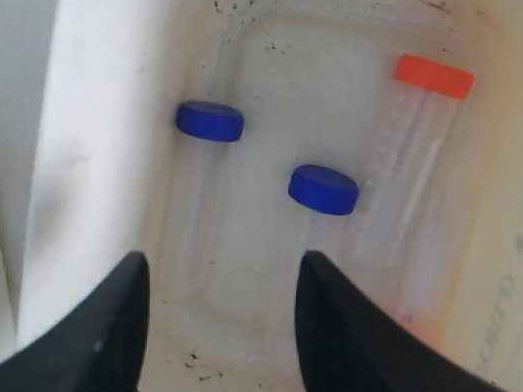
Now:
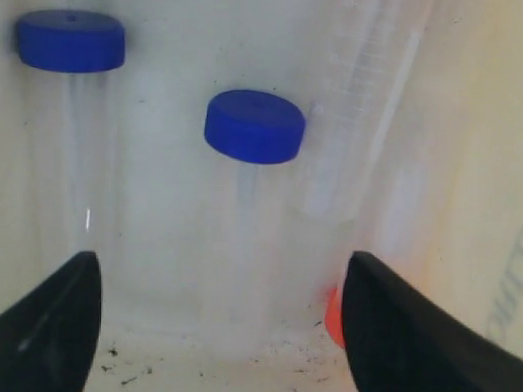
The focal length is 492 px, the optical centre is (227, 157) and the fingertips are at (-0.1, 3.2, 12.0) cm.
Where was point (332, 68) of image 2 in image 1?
[380, 156]
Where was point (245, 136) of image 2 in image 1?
[318, 191]
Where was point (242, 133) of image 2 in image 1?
[316, 189]
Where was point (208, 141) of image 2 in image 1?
[290, 194]
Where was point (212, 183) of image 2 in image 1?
[287, 228]
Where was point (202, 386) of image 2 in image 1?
out of view
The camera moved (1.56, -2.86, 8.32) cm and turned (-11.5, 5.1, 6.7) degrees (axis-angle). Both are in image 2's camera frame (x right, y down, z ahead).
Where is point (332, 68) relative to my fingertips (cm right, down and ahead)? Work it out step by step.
In image 1: (380, 156)
Lens distortion: small
Without the rotation = (380, 156) rotated by (11.5, -5.1, -6.7) degrees = (329, 42)
Parallax in y = 42 - 68 = -26 px
Pixels from centre = 42 - 157 = -115 px
Depth = (focal length × move down - pixels from centre × move ahead) / parallax = (492 × (-2.86) - (-115) × 8.32) / (-26) = (-1407.12 - (-956.8)) / (-26) = -450.32 / (-26) = 17.3 cm
Right of the camera = (x - centre x) × depth / focal length = (332 - 227) × 17.3 / 492 = 3.7 cm
Down from the camera = (y - centre y) × depth / focal length = (68 - 157) × 17.3 / 492 = -3.1 cm
Offset = (right, down, depth) - fingertips = (3.7, -3.1, 17.3) - (-0.1, 3.2, 12.0) = (3.8, -6.3, 5.3) cm
Between the fingers? no
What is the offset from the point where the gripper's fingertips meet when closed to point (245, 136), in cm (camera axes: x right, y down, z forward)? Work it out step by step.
In image 1: (318, 191)
Lens distortion: small
Without the rotation = (318, 191) rotated by (11.5, -5.1, -6.7) degrees = (271, 84)
Parallax in y = 84 - 136 = -52 px
Pixels from centre = 84 - 157 = -73 px
Depth = (focal length × move down - pixels from centre × move ahead) / parallax = (492 × (-2.86) - (-73) × 8.32) / (-52) = (-1407.12 - (-607.36)) / (-52) = -799.76 / (-52) = 15.4 cm
Right of the camera = (x - centre x) × depth / focal length = (245 - 227) × 15.4 / 492 = 0.6 cm
Down from the camera = (y - centre y) × depth / focal length = (136 - 157) × 15.4 / 492 = -0.7 cm
Offset = (right, down, depth) - fingertips = (0.6, -0.7, 15.4) - (-0.1, 3.2, 12.0) = (0.7, -3.9, 3.4) cm
Between the fingers? no
